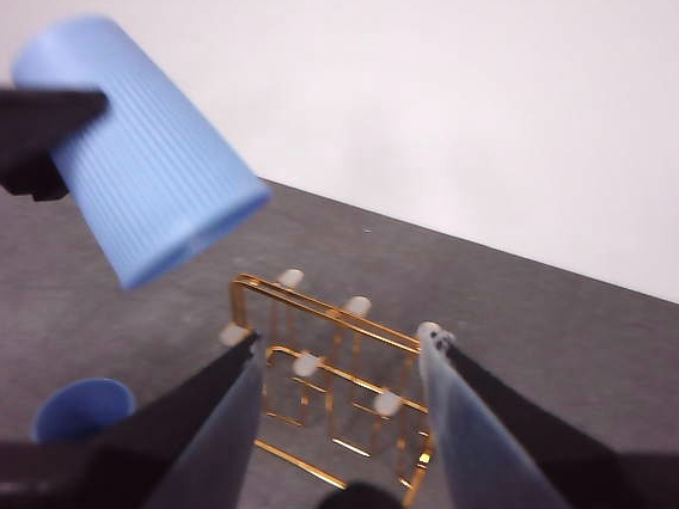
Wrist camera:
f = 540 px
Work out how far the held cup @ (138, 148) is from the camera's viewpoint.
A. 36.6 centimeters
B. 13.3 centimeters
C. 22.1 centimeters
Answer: C
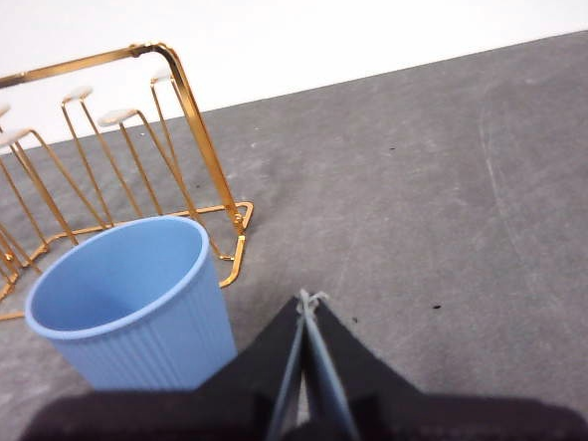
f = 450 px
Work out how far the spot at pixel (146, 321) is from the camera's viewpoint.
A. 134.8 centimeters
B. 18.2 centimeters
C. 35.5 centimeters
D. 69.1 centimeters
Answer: B
